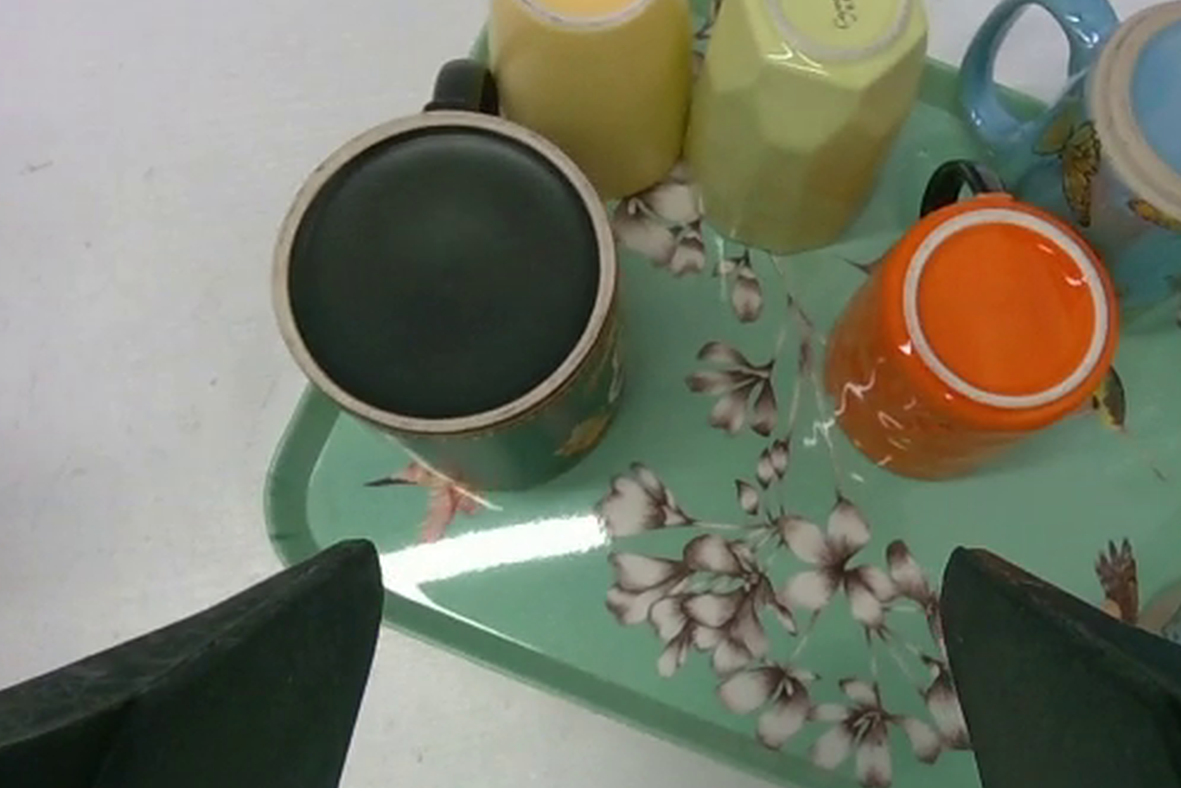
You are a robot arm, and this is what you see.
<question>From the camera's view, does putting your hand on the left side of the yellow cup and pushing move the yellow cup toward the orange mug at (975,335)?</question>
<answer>yes</answer>
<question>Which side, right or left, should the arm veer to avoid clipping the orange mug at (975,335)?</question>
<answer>left</answer>
